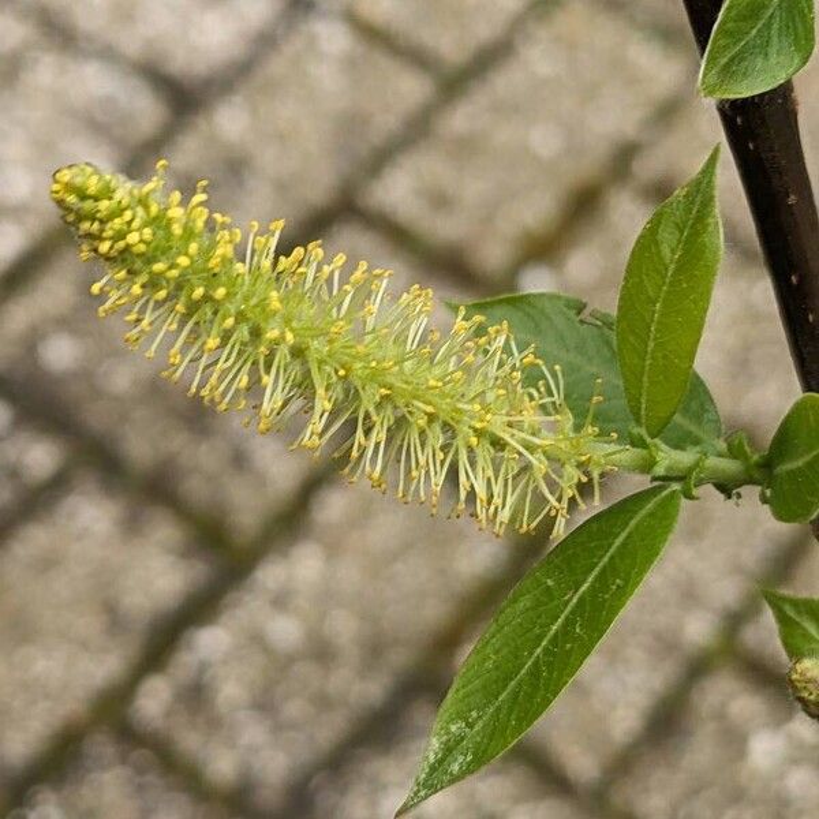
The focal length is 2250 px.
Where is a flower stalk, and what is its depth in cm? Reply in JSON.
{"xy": [347, 358], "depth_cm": 16.7}
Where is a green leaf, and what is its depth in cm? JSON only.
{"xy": [543, 636], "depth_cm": 15.9}
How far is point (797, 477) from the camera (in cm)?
16.1
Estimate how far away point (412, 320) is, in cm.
17.4
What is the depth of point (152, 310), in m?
0.165
